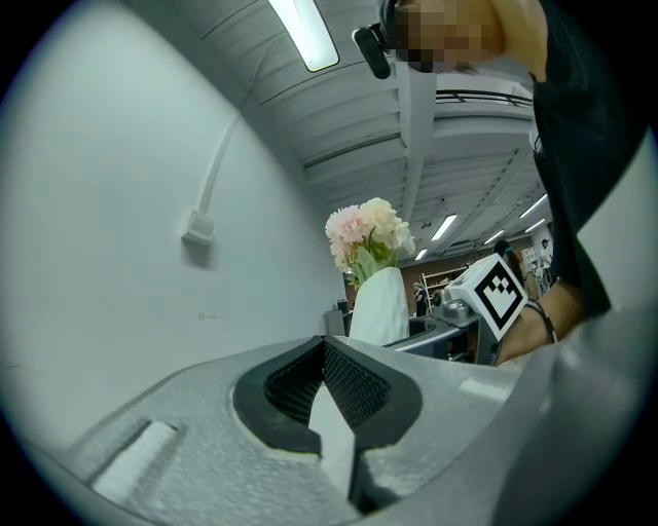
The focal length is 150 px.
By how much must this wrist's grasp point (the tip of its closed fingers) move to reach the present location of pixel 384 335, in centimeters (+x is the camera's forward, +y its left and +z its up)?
(3.7, -4.9, -2.5)

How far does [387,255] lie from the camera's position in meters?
0.175

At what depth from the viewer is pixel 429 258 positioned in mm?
3434

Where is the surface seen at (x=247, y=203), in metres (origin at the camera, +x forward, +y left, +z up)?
(0.768, 0.446, 0.308)

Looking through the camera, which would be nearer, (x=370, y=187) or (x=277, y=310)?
(x=277, y=310)

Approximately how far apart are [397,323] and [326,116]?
5.581 ft

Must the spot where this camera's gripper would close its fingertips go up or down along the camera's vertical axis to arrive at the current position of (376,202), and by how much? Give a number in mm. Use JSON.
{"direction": "up", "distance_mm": 119}

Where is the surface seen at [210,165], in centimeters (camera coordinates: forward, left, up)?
(54.9, 54.8, 43.7)

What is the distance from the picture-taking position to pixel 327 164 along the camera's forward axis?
1610 millimetres

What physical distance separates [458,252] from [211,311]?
465.6 cm

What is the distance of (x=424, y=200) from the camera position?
2.230 m

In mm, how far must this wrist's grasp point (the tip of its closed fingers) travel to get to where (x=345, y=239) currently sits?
107

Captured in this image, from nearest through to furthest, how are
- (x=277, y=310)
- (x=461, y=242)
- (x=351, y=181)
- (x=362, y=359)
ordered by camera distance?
(x=362, y=359), (x=277, y=310), (x=351, y=181), (x=461, y=242)

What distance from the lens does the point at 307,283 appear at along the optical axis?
1226 mm

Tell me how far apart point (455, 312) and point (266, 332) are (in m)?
0.800

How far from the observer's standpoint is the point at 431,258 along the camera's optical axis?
3431 mm

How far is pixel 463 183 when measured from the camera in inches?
73.11

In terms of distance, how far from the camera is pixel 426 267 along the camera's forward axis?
3.405 metres

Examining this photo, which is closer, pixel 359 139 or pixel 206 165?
pixel 206 165

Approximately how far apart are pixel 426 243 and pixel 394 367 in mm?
3909

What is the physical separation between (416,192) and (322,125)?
162.2 centimetres

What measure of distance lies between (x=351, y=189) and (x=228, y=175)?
176.4cm

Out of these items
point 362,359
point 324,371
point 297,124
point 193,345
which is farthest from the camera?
point 297,124

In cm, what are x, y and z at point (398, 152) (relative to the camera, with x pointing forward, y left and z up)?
(142.6, -77.0, 118.8)

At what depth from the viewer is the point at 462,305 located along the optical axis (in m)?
0.129

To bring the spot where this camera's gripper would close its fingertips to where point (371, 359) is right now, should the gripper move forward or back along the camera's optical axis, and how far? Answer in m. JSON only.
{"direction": "back", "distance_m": 0.040}

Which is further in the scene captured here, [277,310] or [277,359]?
[277,310]
